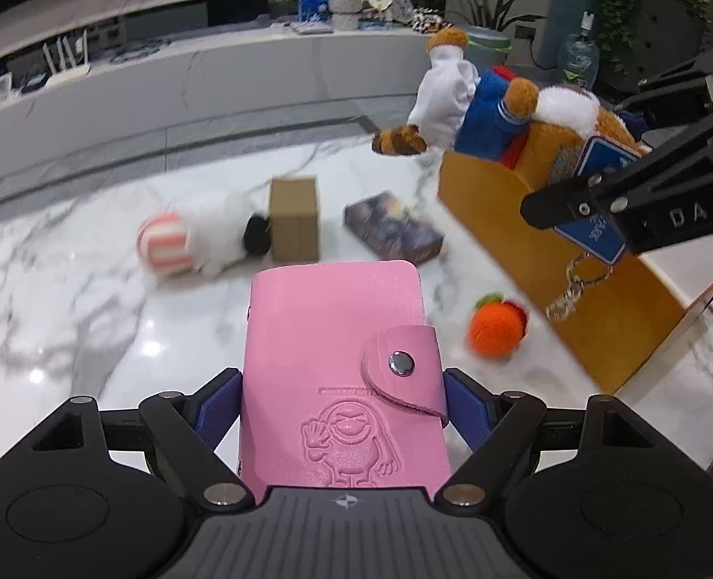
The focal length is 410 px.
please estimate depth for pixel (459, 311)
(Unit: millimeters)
342
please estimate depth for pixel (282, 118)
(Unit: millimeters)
1480
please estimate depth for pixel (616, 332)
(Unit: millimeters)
264
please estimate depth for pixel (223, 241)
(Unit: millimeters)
320
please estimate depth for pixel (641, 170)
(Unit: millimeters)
108
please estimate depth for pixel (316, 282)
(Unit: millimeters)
158
